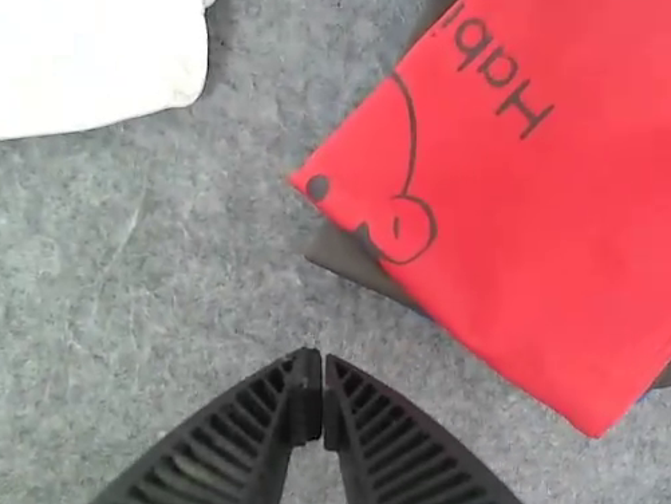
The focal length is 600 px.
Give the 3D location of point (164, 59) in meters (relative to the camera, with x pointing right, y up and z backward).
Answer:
(-0.072, 0.081, -0.261)

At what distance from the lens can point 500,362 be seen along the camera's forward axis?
0.21 meters

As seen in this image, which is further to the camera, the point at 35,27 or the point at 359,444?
the point at 35,27

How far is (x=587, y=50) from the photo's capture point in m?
0.21

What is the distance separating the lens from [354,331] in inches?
10.86

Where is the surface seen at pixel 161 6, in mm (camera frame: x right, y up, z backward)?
(-72, 102, -260)

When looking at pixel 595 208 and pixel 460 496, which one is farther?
pixel 595 208

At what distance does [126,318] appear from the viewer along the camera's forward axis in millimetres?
262

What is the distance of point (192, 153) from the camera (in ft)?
0.86

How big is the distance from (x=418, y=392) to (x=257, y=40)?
173mm

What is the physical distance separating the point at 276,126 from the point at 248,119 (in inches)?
0.48

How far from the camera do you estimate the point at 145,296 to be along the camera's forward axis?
0.863 ft

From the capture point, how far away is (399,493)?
0.09 meters

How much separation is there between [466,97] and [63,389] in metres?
0.20

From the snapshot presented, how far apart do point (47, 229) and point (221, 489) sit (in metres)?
0.20

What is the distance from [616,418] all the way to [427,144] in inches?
4.55

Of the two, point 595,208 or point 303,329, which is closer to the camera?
point 595,208

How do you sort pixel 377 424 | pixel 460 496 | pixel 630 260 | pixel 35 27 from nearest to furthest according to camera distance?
pixel 460 496 → pixel 377 424 → pixel 630 260 → pixel 35 27

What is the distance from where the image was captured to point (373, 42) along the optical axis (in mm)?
272

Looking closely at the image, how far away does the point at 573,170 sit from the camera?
21.6 cm

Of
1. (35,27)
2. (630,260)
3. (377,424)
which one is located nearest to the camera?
(377,424)

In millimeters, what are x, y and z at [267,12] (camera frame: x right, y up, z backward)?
(-29, 103, -266)

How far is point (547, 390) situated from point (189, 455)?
0.14 m
